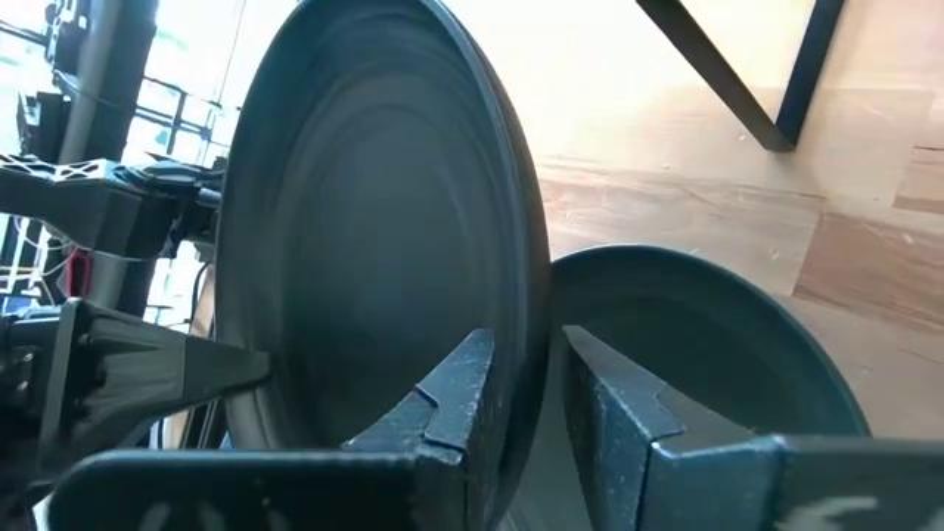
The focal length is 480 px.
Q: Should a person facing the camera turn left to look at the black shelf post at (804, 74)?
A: yes
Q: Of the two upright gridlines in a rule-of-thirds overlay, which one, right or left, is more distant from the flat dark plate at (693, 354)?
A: left
